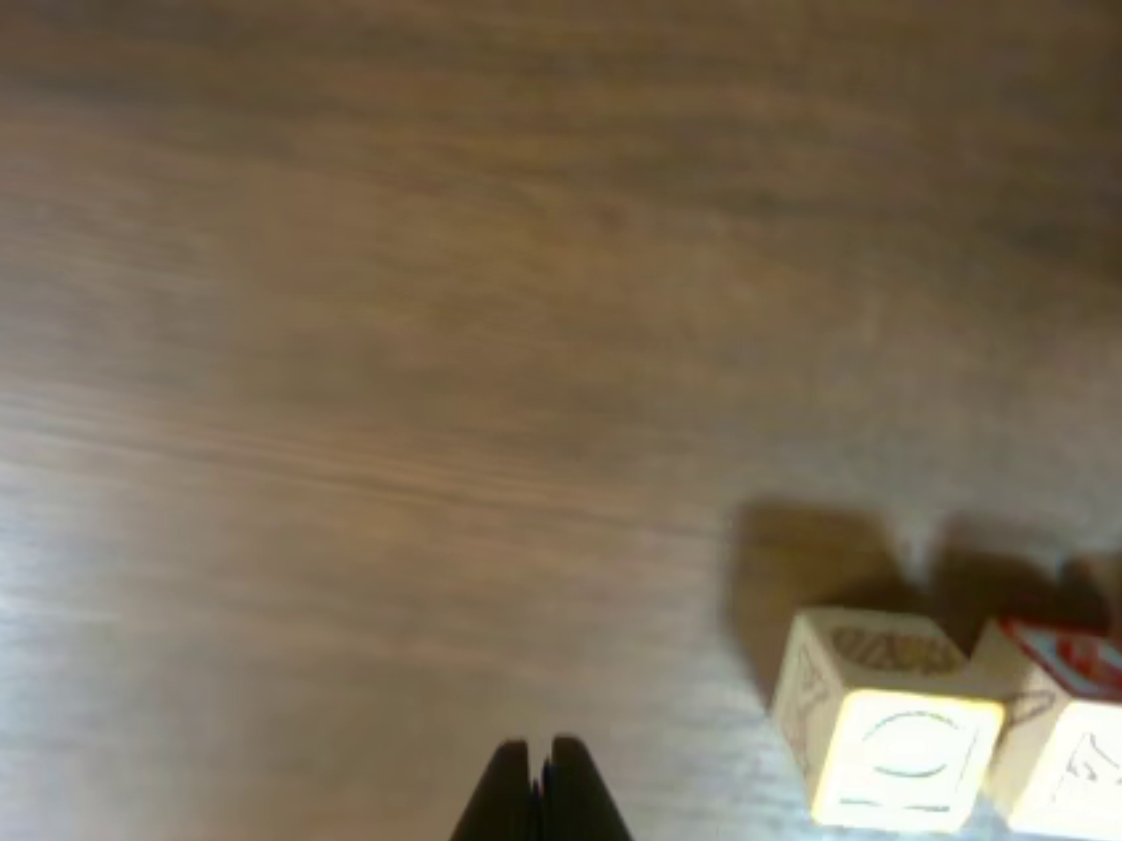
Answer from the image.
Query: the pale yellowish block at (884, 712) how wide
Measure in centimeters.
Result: Side to side, the width of the pale yellowish block at (884, 712) is about 4.3 centimeters.
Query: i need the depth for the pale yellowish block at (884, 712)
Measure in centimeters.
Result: Measured from the camera, the pale yellowish block at (884, 712) is 15.4 centimeters away.
